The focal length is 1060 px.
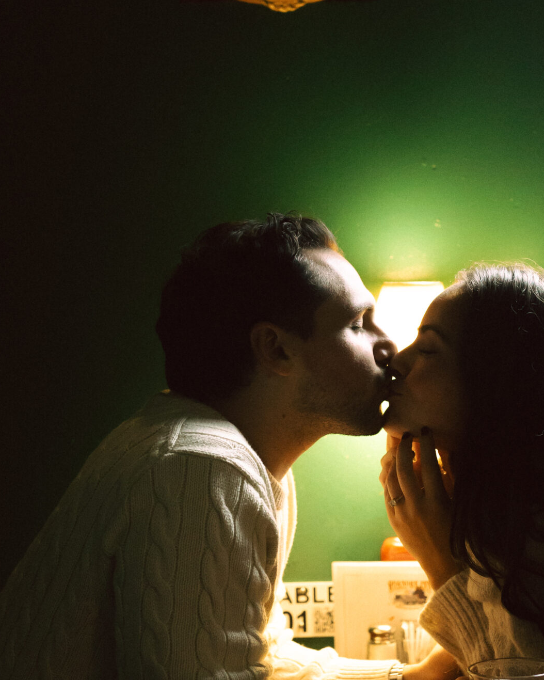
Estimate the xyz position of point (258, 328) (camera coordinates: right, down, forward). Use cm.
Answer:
(-2, -2, 146)

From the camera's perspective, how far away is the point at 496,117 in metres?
1.99

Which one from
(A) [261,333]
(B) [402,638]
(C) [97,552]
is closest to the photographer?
(C) [97,552]

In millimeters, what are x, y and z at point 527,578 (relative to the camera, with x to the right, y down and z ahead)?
(308, 288, 1256)

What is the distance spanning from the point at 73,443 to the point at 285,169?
2.15 ft

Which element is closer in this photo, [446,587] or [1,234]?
[446,587]

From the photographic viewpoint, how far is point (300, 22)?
2.00m

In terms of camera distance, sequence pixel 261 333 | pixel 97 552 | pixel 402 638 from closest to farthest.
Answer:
pixel 97 552
pixel 261 333
pixel 402 638

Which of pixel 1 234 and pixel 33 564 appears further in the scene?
pixel 1 234

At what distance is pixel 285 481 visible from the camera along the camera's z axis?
5.40ft

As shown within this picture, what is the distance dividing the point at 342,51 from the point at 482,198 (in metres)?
0.38

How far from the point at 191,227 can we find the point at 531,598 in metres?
1.05

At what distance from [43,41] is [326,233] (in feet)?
2.56

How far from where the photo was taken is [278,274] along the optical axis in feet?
4.86

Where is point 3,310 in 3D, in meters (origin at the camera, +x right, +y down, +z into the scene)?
(-0.50, -0.06, 2.05)

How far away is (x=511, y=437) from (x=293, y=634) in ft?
2.30

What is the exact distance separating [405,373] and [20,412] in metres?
0.86

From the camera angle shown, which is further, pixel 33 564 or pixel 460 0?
pixel 460 0

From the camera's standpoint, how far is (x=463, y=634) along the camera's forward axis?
1.35 meters

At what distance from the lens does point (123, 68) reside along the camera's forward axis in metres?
2.02

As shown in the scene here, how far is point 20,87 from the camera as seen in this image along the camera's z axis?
203cm

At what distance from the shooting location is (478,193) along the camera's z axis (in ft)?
6.53

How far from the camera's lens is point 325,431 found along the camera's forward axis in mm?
1533
